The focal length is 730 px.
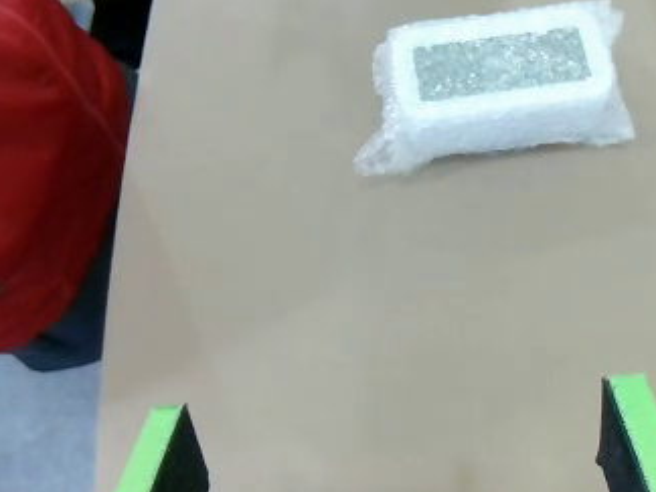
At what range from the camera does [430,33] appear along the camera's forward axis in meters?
0.454

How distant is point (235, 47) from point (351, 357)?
25.3cm

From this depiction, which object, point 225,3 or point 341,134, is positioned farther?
point 225,3

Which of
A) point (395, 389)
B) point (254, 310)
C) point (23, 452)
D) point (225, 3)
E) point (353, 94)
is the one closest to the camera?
point (395, 389)

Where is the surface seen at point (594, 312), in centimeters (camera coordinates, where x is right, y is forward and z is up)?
(16.4, 43.3, -4.3)

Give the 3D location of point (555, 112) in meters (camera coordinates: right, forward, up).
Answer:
(0.139, 0.429, 0.081)

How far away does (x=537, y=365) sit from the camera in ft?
1.411

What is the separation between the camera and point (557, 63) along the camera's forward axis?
1.420 feet

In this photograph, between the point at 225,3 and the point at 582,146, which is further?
the point at 225,3

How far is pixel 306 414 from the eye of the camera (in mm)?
447

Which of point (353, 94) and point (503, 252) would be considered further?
point (353, 94)

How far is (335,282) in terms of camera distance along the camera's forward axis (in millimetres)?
471

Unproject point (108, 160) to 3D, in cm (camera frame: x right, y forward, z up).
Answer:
(-21.6, 69.6, 8.1)

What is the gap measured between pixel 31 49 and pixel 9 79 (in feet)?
0.103

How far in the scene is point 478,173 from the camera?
18.77 inches

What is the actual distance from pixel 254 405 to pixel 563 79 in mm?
280

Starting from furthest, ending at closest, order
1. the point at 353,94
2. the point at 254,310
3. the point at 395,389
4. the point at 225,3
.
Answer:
1. the point at 225,3
2. the point at 353,94
3. the point at 254,310
4. the point at 395,389

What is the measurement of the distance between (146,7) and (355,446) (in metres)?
1.453

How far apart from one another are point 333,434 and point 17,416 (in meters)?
1.306

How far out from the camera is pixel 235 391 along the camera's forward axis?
460 millimetres

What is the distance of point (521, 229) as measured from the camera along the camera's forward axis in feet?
1.505

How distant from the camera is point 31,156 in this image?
58.7 cm

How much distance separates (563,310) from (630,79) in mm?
176
